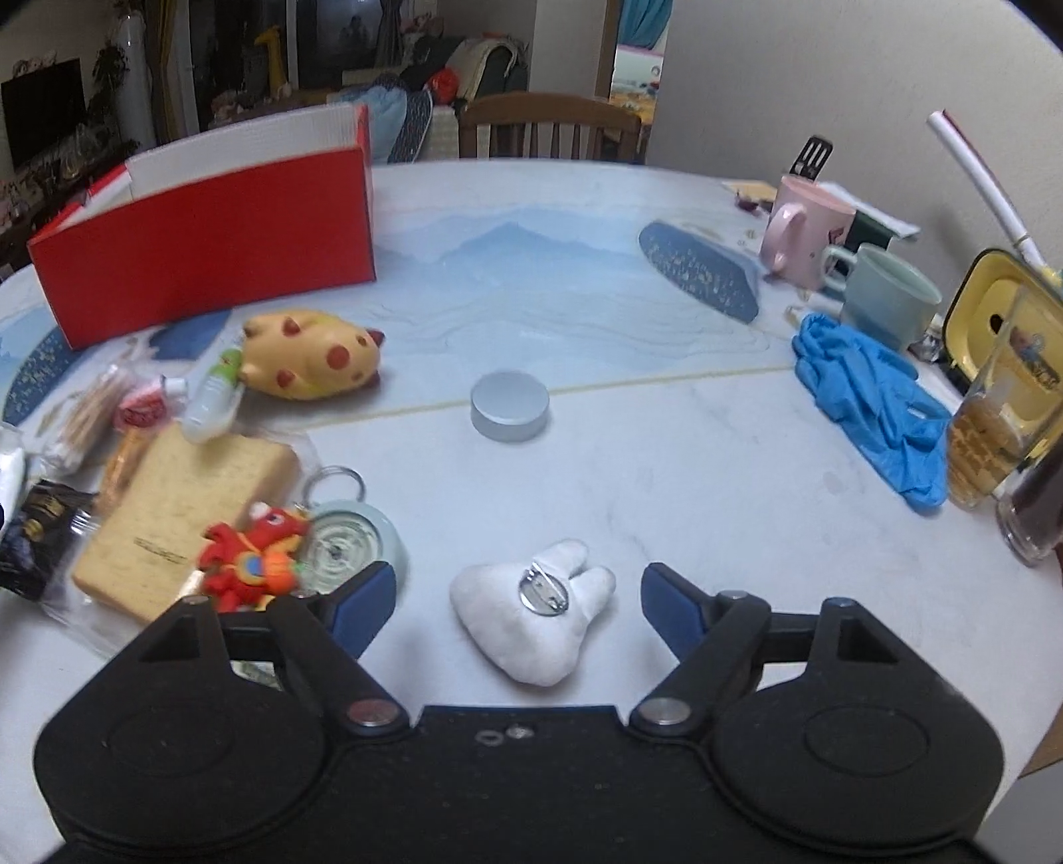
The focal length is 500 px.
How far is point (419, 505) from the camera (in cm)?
21.8
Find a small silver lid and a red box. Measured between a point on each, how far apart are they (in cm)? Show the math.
Small silver lid: at (511, 403), depth ≈ 24.6 cm
Red box: at (249, 211), depth ≈ 26.5 cm
Offset across the image ≈ 22.3 cm
Depth offset = 26.5 - 24.6 = 1.9 cm
Distance = sqrt(offset across the image^2 + depth offset^2) = sqrt(22.3^2 + 1.9^2) = 22.4 cm
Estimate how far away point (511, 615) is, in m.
0.160
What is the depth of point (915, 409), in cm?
29.4
